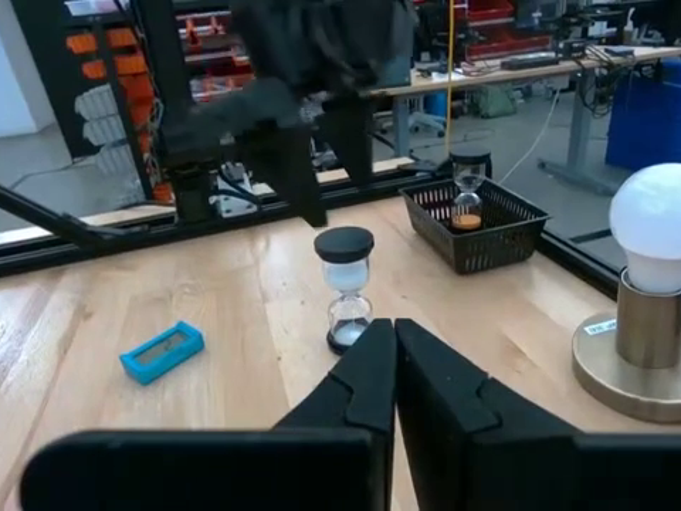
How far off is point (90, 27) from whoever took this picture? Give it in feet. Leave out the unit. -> 7.2
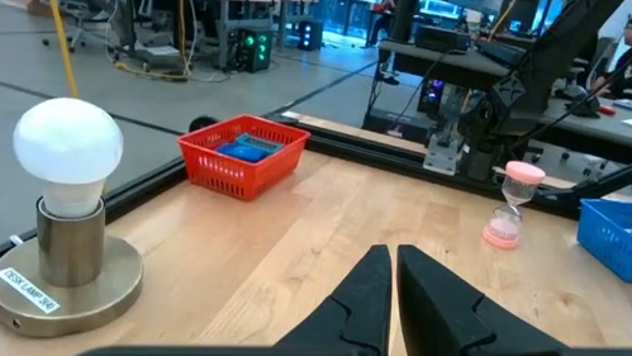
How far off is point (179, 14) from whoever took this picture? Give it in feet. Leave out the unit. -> 12.9
